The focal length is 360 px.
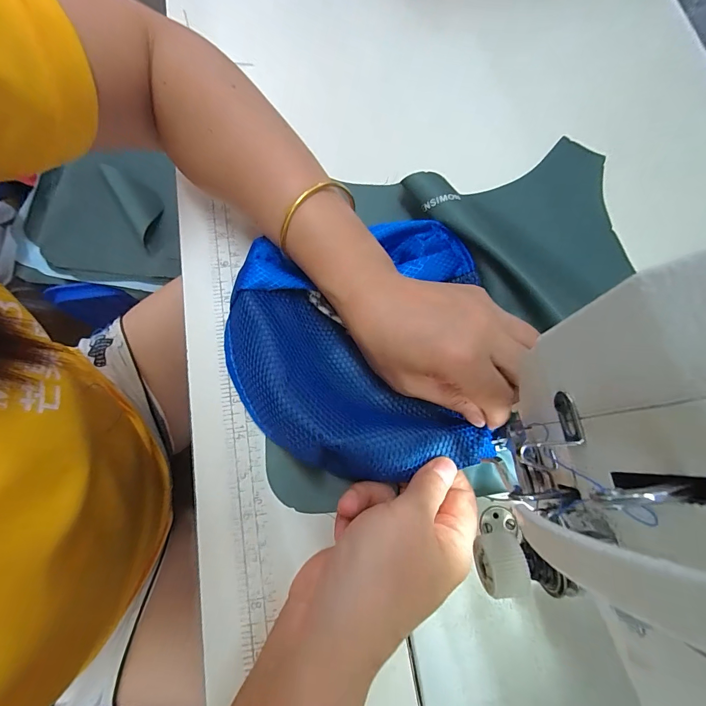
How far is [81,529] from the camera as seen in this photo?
224 mm

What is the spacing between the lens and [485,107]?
17.10 inches

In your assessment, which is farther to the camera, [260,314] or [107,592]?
[107,592]

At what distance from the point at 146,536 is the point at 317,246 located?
0.33m

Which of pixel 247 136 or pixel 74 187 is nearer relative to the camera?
pixel 247 136

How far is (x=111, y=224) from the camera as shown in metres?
0.58

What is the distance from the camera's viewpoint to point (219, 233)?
0.29 m

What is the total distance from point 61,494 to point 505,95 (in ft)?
1.80

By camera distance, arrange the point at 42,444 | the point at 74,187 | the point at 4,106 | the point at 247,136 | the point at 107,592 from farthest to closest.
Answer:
the point at 74,187 > the point at 107,592 > the point at 247,136 > the point at 42,444 > the point at 4,106

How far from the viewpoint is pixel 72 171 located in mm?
576

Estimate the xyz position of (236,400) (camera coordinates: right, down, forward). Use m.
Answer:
(-0.083, 0.034, 0.259)

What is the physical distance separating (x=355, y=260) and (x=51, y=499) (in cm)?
21.4

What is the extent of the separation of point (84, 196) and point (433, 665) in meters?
0.74

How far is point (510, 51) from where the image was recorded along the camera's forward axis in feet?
1.27

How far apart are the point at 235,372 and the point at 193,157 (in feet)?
0.46

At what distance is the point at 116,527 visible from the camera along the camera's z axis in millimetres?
277

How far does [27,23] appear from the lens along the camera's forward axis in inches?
6.50

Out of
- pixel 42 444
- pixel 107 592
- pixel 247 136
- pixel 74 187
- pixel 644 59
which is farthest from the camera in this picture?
pixel 74 187

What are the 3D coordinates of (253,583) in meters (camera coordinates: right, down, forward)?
(-0.062, 0.145, 0.228)

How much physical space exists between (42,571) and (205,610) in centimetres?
9.1

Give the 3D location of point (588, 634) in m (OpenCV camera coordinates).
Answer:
(0.140, 0.168, 0.217)

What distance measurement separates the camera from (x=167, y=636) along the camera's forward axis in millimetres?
398

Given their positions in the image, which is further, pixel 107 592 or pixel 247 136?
pixel 107 592
